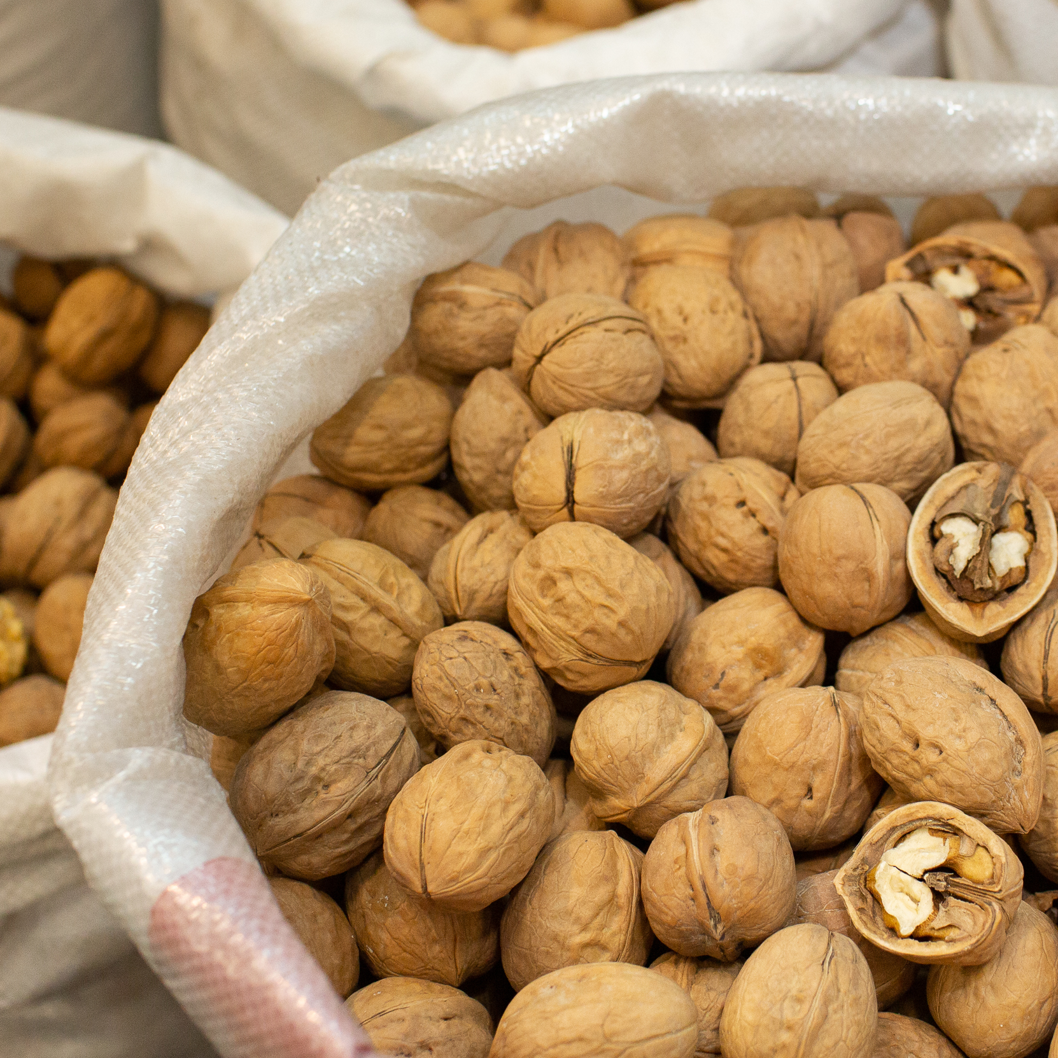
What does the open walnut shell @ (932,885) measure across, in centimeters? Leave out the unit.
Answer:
3.6
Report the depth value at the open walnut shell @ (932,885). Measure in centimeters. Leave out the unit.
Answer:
37.8
